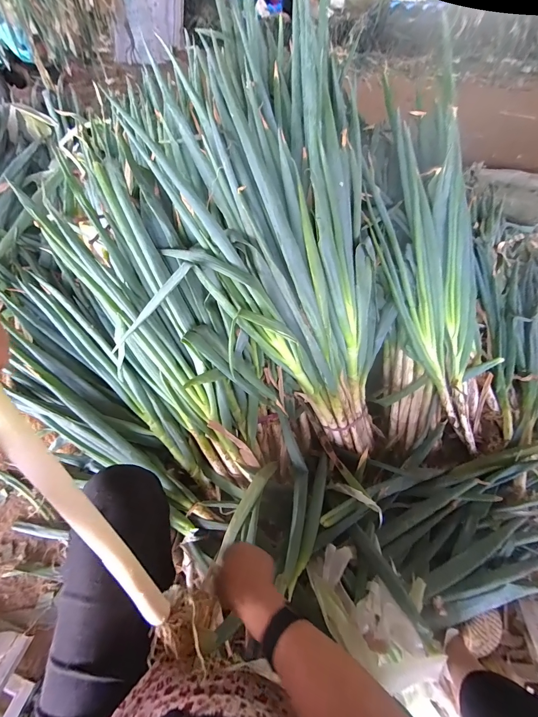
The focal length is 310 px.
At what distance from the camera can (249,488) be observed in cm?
70.7

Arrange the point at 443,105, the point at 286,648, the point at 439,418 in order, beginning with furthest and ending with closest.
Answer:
the point at 439,418 > the point at 443,105 > the point at 286,648

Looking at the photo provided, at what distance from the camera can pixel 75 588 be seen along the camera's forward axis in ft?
1.171

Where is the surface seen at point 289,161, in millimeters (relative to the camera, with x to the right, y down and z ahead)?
(35, -337, 525)

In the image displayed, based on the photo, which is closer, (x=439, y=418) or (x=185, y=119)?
(x=185, y=119)

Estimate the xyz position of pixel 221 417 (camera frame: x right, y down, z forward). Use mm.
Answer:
(-106, 133, 689)

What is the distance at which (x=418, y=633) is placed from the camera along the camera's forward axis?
0.534m

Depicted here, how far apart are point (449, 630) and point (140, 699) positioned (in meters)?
0.590

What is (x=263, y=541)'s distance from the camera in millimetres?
633

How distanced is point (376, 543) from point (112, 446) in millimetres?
650

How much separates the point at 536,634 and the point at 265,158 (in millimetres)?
970

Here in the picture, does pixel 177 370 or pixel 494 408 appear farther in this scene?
pixel 494 408

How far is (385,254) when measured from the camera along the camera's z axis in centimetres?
76.1

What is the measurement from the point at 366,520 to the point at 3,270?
3.623 feet

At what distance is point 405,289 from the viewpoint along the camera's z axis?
0.788m

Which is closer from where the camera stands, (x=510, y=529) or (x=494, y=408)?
(x=510, y=529)

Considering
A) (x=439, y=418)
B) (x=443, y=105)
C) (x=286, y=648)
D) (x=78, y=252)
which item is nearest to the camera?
(x=286, y=648)

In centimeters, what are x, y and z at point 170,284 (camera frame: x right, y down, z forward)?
(-18.4, -13.7, 57.2)

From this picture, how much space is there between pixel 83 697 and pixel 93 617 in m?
0.062

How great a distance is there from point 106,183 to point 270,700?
0.784 m

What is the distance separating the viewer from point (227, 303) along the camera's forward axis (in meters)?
0.611

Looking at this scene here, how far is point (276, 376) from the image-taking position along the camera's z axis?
2.425 ft

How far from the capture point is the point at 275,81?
52.9 cm
